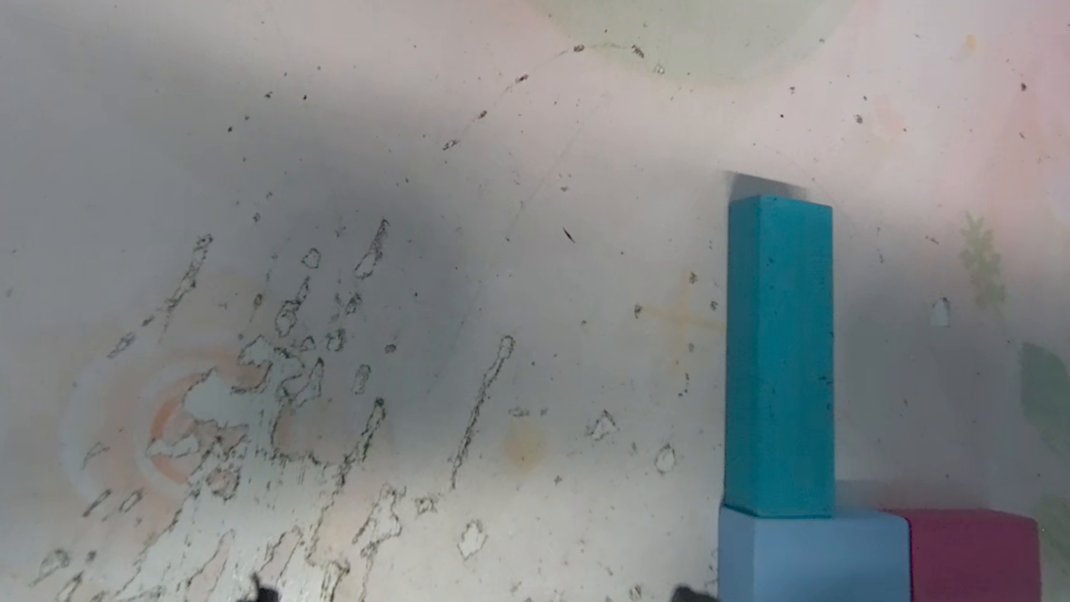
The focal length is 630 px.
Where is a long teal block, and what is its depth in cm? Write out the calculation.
Pixel: (779, 244)
Edges: (727, 357), (832, 357)
Span in pixels = 832 - 727 = 105 px
True span ≈ 3.1 cm
Distance = focal length × true span / span in pixels = 630 × 3.1 / 105 = 18.6 cm
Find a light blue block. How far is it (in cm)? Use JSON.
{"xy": [804, 571], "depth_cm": 18.0}
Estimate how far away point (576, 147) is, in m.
0.19
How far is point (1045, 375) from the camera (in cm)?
24.2
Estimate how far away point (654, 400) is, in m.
0.19
